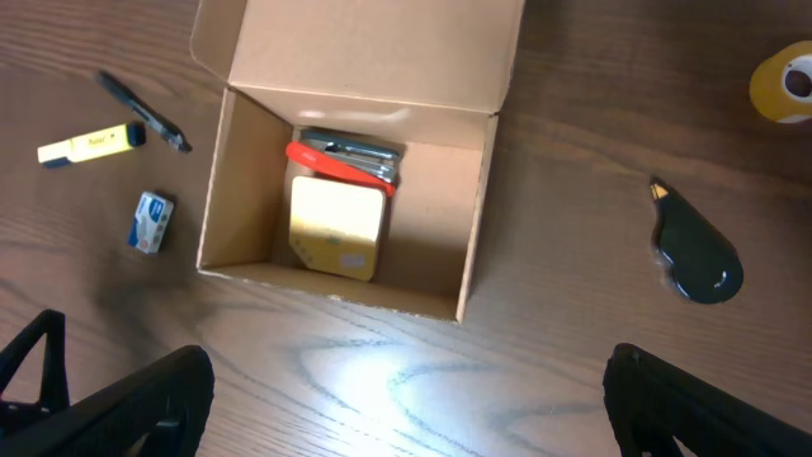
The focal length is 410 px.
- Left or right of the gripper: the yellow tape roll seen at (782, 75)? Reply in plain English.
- With respect to the fingers, the yellow tape roll seen at (782, 75) is located on the right.
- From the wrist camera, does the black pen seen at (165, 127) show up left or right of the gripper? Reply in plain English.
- The black pen seen at (165, 127) is positioned to the gripper's left.
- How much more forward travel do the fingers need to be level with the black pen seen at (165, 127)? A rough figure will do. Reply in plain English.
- The forward offset of the black pen seen at (165, 127) from the gripper's fingertips along the gripper's pointing direction is 34 centimeters.
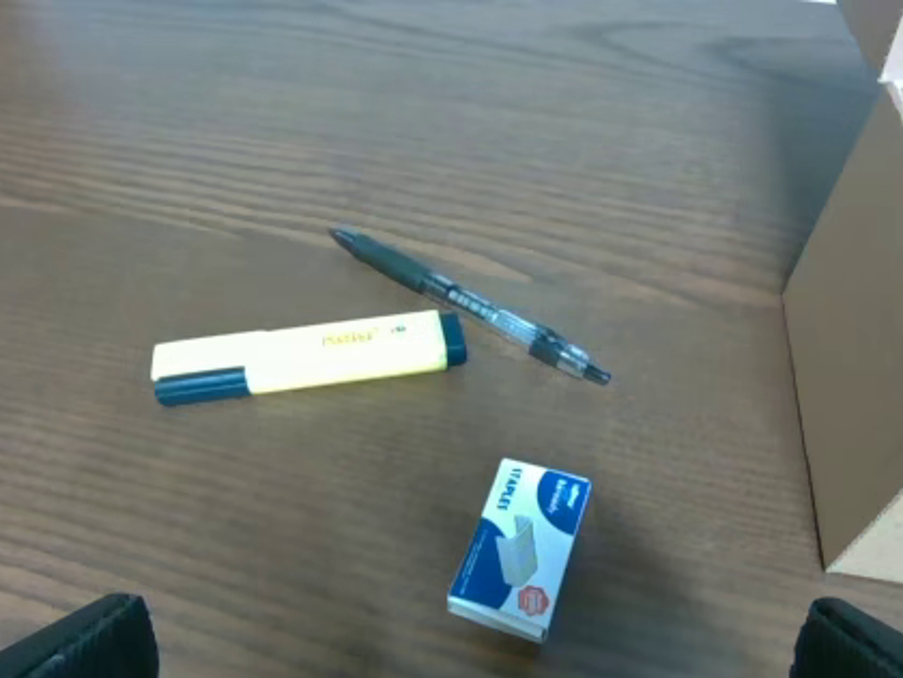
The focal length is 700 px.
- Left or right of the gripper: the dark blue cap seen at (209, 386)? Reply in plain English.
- With respect to the fingers, the dark blue cap seen at (209, 386) is located on the left.
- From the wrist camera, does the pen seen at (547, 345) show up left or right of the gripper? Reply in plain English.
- The pen seen at (547, 345) is positioned to the gripper's right.
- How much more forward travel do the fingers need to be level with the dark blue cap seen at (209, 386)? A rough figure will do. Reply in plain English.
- The forward offset of the dark blue cap seen at (209, 386) from the gripper's fingertips along the gripper's pointing direction is 16 centimeters.
